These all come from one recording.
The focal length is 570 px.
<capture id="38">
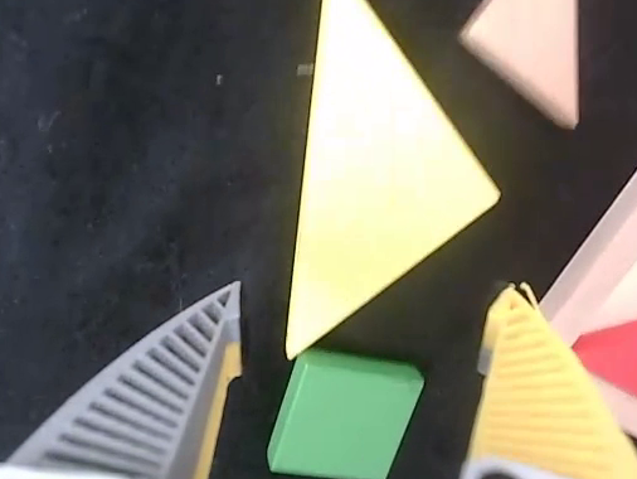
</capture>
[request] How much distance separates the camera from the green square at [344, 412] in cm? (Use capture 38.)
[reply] 15.4
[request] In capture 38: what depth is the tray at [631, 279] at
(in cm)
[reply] 15.8
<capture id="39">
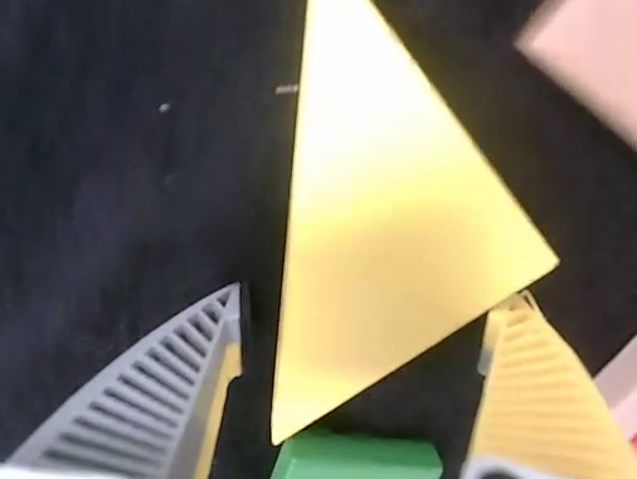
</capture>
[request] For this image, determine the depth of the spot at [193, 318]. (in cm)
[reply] 10.3
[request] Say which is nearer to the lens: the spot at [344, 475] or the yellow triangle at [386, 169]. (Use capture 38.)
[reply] yellow triangle at [386, 169]
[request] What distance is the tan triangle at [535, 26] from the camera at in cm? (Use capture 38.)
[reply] 13.2
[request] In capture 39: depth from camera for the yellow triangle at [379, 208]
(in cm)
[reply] 9.6
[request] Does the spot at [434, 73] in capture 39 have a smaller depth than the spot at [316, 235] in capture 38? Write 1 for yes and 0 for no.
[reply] 1
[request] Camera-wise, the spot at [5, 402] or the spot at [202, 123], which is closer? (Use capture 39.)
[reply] spot at [202, 123]
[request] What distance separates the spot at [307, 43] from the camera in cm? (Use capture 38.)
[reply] 12.8
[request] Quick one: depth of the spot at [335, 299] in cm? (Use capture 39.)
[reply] 10.4
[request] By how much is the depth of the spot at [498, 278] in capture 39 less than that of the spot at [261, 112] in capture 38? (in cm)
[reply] 2.8
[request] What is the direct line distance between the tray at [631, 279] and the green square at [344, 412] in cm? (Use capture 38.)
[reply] 8.3
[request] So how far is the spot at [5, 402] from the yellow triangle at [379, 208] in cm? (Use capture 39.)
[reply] 8.8
